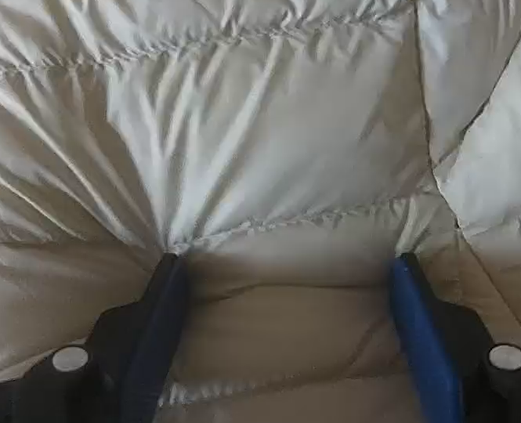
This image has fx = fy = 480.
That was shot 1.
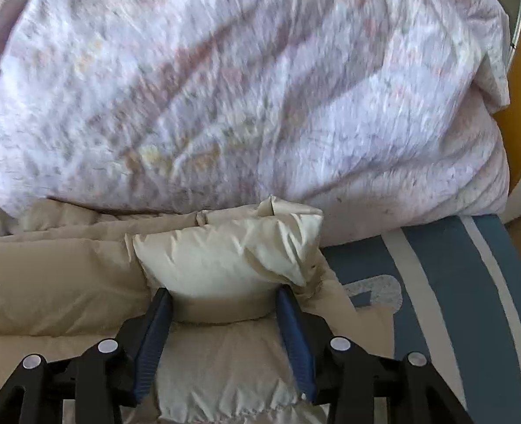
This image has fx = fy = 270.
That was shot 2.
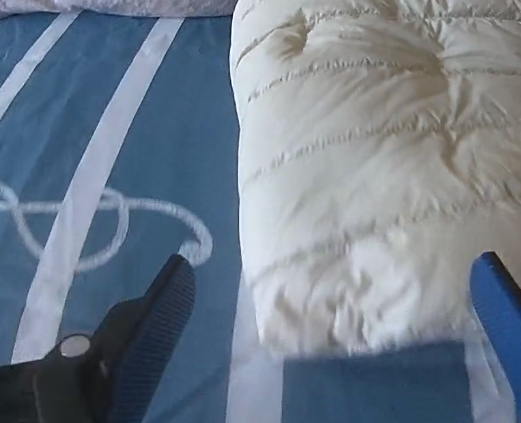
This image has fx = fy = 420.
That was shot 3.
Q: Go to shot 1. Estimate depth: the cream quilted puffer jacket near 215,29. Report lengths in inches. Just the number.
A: 4.1
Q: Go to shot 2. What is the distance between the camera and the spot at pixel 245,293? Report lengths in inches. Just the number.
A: 4.1
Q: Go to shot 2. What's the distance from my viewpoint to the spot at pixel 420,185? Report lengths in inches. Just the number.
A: 6.6
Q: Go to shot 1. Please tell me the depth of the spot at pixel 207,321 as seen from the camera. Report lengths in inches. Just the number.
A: 4.5
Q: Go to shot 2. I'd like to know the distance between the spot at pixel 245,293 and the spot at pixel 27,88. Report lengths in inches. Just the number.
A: 6.3
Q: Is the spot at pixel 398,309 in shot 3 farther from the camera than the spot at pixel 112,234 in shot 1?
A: Yep.
